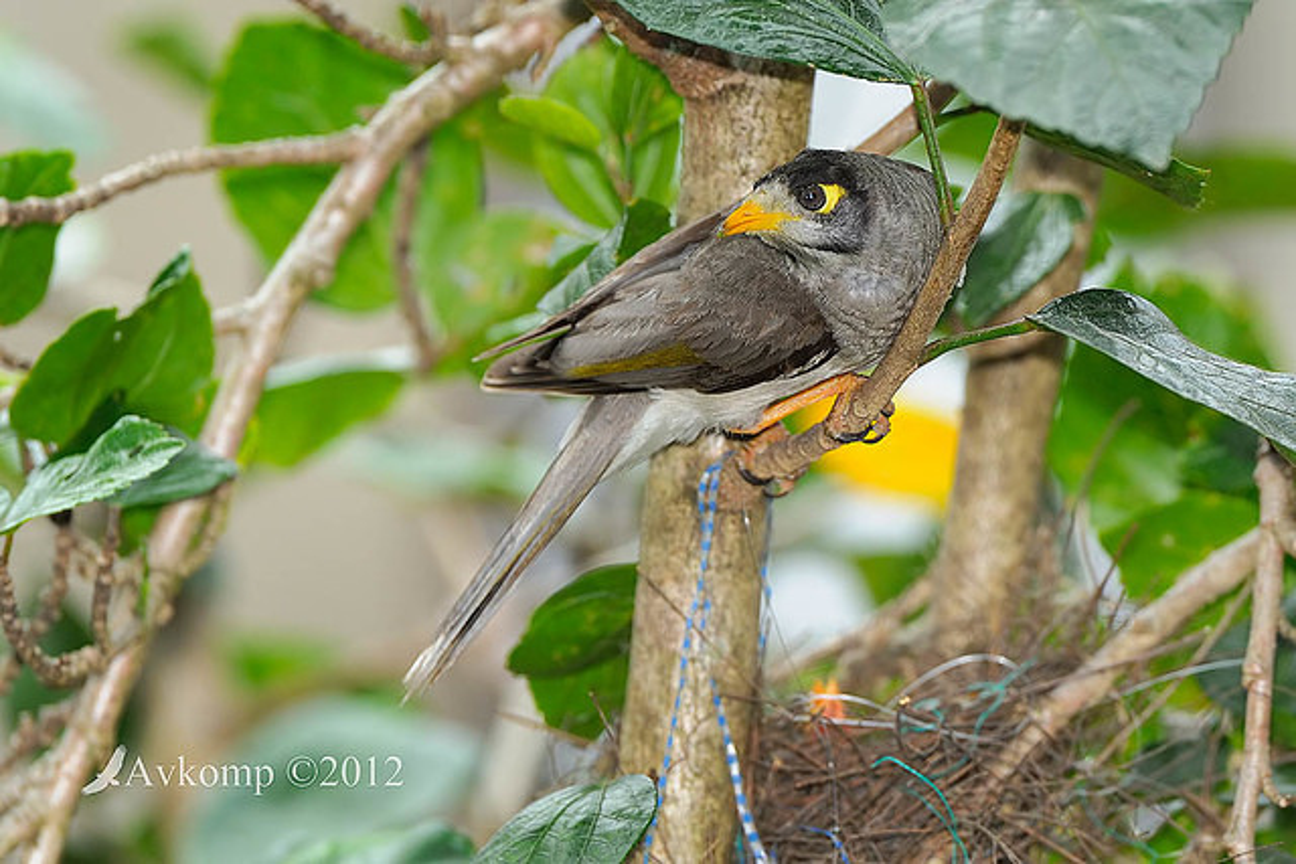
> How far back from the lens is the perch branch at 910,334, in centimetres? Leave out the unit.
57.4
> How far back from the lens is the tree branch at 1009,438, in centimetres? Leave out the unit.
79.8
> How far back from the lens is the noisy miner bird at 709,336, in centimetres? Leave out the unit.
67.2
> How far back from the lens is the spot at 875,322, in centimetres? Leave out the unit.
68.7
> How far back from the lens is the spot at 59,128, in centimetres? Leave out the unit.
100.9
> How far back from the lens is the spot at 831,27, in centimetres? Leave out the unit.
56.1
